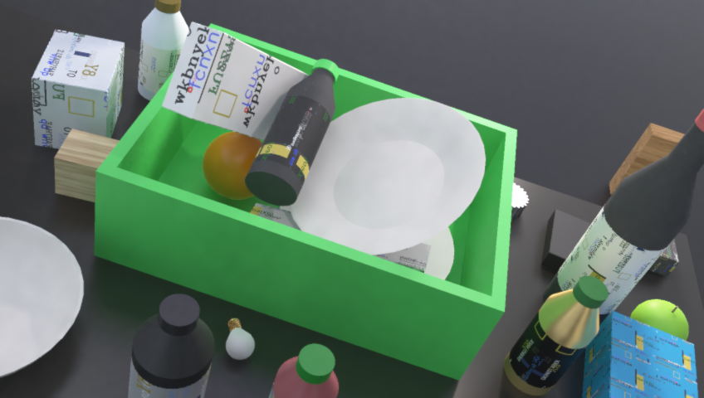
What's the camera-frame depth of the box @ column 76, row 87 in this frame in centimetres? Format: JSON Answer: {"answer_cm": 77.9}
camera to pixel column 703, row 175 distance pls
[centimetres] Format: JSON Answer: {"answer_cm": 287.4}
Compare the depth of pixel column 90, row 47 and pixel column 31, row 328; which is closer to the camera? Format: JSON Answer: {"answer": "pixel column 31, row 328"}
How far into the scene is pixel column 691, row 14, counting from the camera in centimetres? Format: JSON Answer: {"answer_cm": 405.4}
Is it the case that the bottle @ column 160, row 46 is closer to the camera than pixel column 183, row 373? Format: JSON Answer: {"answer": false}
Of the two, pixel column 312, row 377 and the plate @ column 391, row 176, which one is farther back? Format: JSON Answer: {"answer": "plate @ column 391, row 176"}
